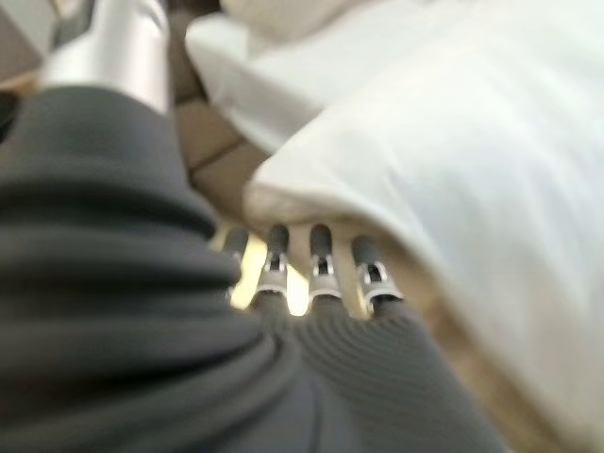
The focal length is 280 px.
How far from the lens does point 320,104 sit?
48.4 centimetres

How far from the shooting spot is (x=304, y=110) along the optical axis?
1.709 feet

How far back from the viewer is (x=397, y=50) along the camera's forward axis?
0.51m
